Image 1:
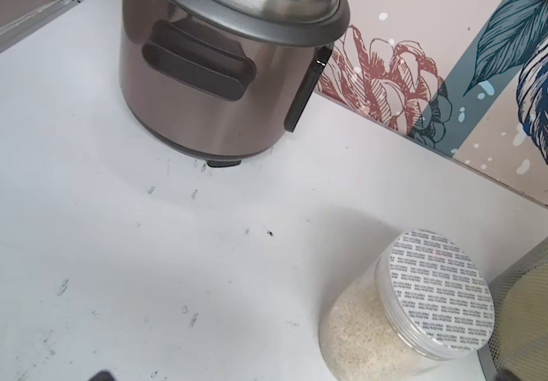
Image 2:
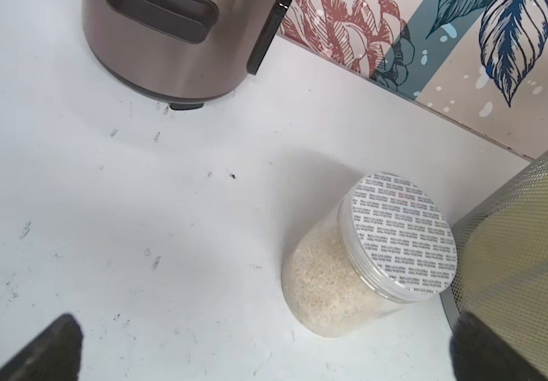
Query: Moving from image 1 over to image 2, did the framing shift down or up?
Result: down
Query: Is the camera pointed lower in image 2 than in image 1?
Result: yes
